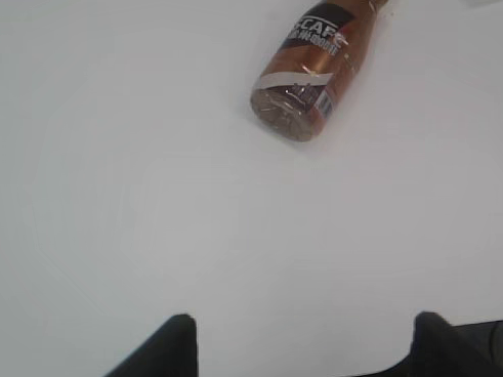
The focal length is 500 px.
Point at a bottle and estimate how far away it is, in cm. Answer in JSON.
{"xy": [299, 89], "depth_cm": 33.9}
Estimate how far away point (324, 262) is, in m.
0.37
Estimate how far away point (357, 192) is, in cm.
38.7
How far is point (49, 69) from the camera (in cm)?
38.9
